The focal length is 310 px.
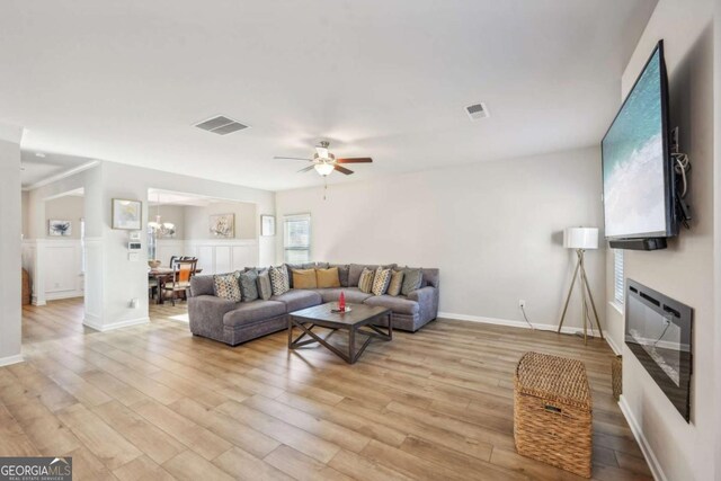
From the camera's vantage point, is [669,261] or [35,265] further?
[35,265]

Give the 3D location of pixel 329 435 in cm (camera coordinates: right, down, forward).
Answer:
(-21, 135, 213)

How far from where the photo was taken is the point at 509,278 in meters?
4.80

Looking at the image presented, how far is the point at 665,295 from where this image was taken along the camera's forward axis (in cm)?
160

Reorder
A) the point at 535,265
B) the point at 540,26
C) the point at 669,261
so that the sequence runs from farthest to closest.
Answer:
the point at 535,265, the point at 540,26, the point at 669,261

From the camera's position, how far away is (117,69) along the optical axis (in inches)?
88.9

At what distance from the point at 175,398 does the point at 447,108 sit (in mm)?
3605

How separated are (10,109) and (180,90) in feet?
6.06

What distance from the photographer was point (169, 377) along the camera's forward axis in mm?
3053

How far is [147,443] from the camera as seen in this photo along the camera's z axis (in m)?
2.06

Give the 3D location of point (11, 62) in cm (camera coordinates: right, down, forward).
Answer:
(-245, -125, 216)

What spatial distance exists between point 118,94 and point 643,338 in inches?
168

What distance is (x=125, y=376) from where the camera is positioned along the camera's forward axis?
10.1 feet

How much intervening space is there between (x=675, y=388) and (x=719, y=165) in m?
1.04

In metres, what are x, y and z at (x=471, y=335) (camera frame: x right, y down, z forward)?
(1.57, 1.34, 4.34)

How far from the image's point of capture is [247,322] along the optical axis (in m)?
4.09

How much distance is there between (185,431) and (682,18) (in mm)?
3720

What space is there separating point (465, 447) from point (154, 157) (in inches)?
204

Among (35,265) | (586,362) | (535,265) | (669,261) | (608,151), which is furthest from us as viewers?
(35,265)

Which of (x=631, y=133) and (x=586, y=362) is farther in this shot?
(x=586, y=362)

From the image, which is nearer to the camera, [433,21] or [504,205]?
[433,21]

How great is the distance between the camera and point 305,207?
282 inches

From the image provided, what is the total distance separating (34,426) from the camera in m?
2.24
